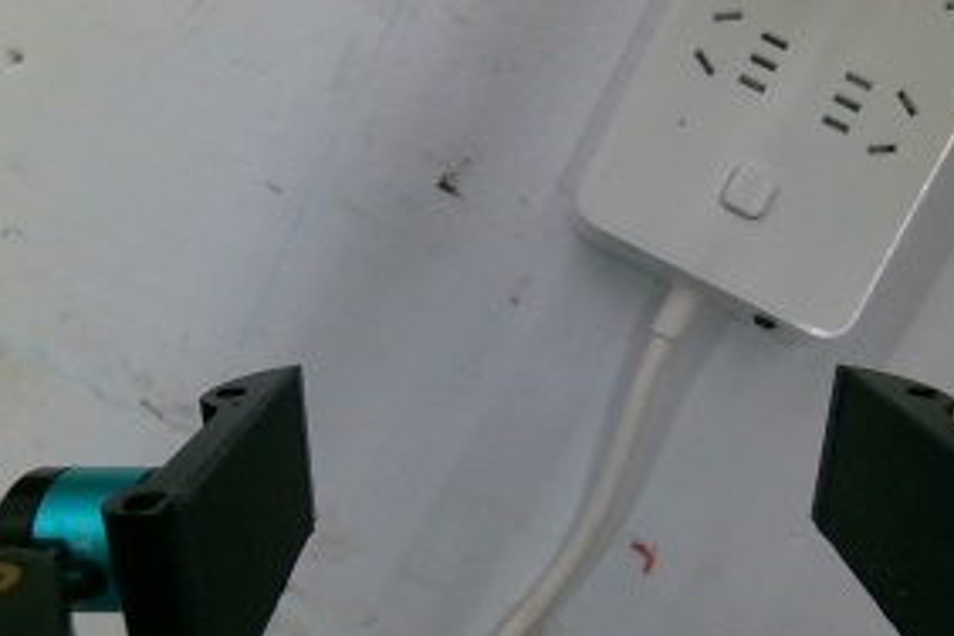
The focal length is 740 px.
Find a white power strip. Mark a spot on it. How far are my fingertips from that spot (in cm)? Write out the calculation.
Where the fingertips would meet: at (566, 419), depth ≈ 11.2 cm
White power strip: at (796, 106), depth ≈ 19.8 cm
Ahead = object depth - fingertip depth = 19.8 - 11.2 = 8.6 cm
Right of the fingertips ≈ 7.0 cm
Down from the fingertips ≈ -8.3 cm
Distance = sqrt(ahead^2 + right^2 + down^2) = sqrt(8.6^2 + 7.0^2 + (-8.3)^2) = 13.9 cm
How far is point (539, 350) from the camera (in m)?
0.236
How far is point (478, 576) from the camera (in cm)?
24.2
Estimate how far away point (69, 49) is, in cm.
24.3
